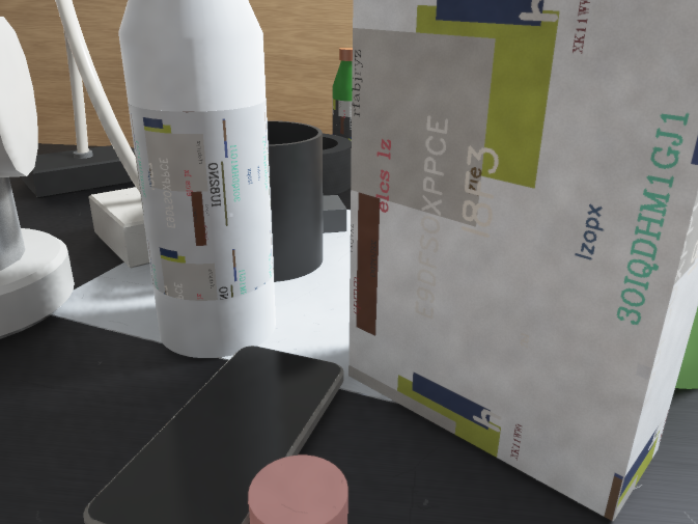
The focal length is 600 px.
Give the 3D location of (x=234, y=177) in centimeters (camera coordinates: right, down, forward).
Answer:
(-6.3, -4.7, 33.1)

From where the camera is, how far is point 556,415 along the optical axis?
261 millimetres

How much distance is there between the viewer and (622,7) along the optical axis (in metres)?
0.194

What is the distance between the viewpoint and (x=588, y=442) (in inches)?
10.01

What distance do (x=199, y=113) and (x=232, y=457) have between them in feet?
0.562

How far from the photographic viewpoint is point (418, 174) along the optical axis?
0.273 metres

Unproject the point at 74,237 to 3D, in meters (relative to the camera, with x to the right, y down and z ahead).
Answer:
(-0.248, -0.023, 0.547)

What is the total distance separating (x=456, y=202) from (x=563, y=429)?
0.360 feet

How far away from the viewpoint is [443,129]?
0.256 meters

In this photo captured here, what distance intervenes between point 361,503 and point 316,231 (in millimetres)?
246

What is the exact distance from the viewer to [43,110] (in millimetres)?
1077

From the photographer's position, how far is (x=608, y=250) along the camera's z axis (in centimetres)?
22.2

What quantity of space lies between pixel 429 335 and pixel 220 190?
0.138m

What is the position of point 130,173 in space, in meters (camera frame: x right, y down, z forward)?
(-0.180, -0.073, 0.495)

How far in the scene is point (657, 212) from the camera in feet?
0.677

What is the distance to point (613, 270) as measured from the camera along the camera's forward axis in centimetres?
22.3
